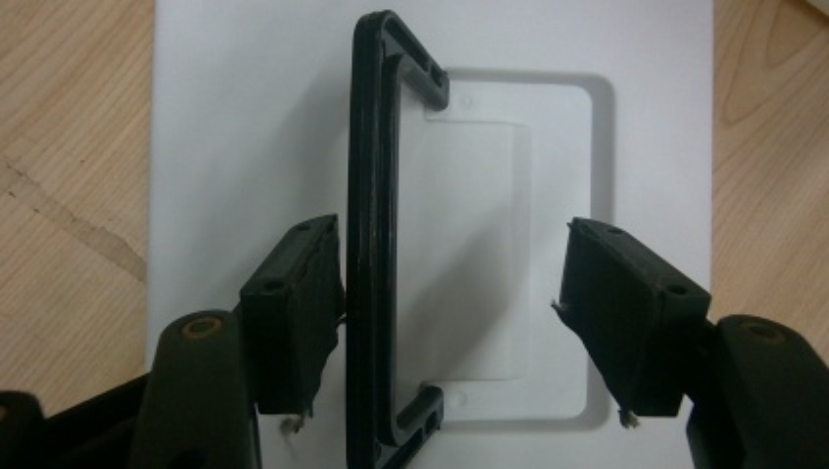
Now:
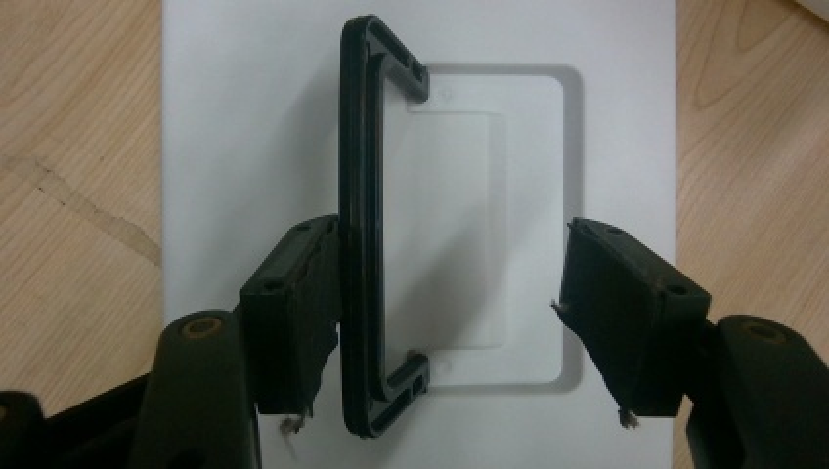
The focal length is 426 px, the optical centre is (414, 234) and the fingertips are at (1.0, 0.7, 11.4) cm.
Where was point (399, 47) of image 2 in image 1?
[418, 49]
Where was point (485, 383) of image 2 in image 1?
[504, 419]
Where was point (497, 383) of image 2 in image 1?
[517, 419]
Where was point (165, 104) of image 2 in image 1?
[155, 105]
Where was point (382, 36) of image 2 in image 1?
[399, 35]
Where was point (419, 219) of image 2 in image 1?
[431, 231]
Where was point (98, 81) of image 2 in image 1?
[81, 77]
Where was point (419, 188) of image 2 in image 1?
[434, 200]
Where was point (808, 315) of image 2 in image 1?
out of view
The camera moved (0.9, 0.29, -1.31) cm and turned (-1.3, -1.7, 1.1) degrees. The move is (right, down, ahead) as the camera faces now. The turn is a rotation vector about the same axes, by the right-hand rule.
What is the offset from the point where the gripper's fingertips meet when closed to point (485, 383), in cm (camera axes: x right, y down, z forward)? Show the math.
Same point in image 1: (504, 419)
Lens distortion: small
With the camera's turn undone = (504, 419) rotated by (1.3, 1.7, -1.1) degrees = (520, 407)
Parallax in x = 520 - 485 = 35 px
Pixels from centre = 520 - 414 = 106 px
Depth = (focal length × move right - pixels from centre × move ahead) / parallax = (426 × 0.9 - 106 × (-1.31)) / 35 = (383.4 - (-138.86)) / 35 = 522.26 / 35 = 14.9 cm
Right of the camera = (x - centre x) × depth / focal length = (485 - 414) × 14.9 / 426 = 2.5 cm
Down from the camera = (y - centre y) × depth / focal length = (383 - 234) × 14.9 / 426 = 5.2 cm
From the fingertips = (right, down, depth) - fingertips = (2.5, 5.2, 14.9) - (1.0, 0.7, 11.4) = (1.5, 4.5, 3.5) cm
Between the fingers? no
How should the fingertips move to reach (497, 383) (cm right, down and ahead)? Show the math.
Same point in image 1: (517, 419)
Lens distortion: small
With the camera's turn undone = (517, 419) rotated by (1.3, 1.7, -1.1) degrees = (533, 407)
Parallax in x = 533 - 497 = 36 px
Pixels from centre = 533 - 414 = 119 px
Depth = (focal length × move right - pixels from centre × move ahead) / parallax = (426 × 0.9 - 119 × (-1.31)) / 36 = (383.4 - (-155.89)) / 36 = 539.29 / 36 = 15.0 cm
Right of the camera = (x - centre x) × depth / focal length = (497 - 414) × 15.0 / 426 = 2.9 cm
Down from the camera = (y - centre y) × depth / focal length = (383 - 234) × 15.0 / 426 = 5.2 cm
From the fingertips = (right, down, depth) - fingertips = (2.9, 5.2, 15.0) - (1.0, 0.7, 11.4) = (1.9, 4.5, 3.6) cm
Between the fingers? no
